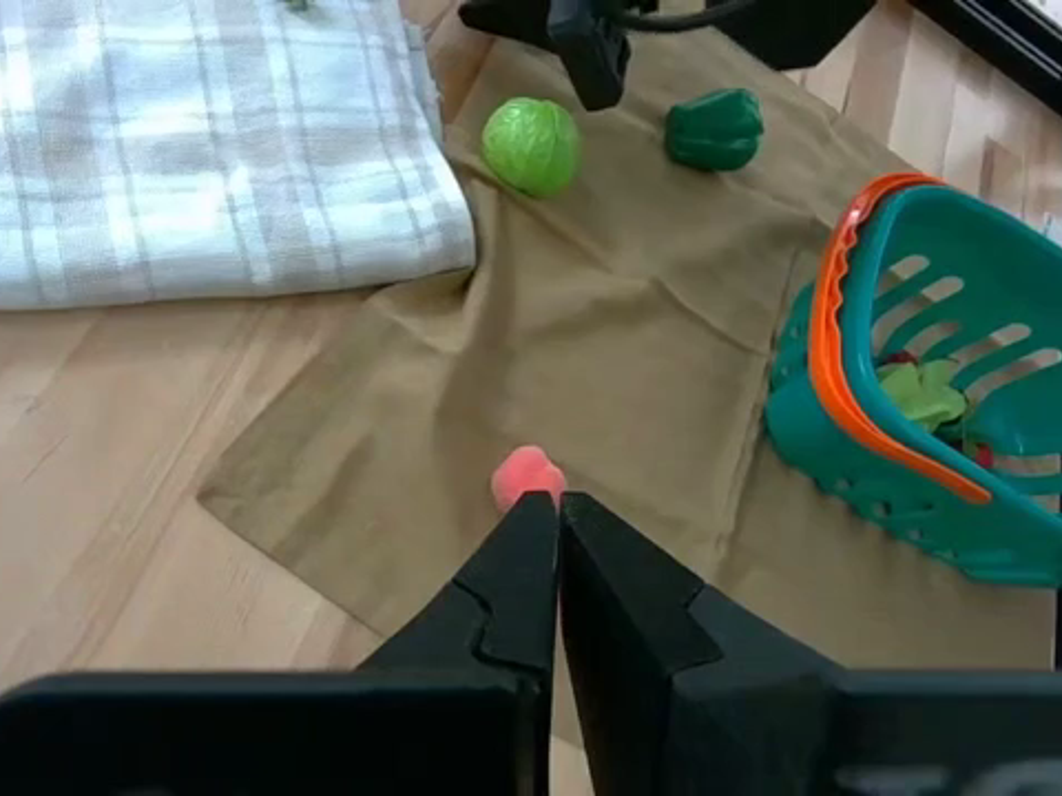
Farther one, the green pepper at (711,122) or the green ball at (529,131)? green pepper
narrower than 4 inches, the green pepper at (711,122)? Yes
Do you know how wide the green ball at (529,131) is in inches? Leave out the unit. 1.9
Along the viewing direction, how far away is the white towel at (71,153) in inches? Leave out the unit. 11.4
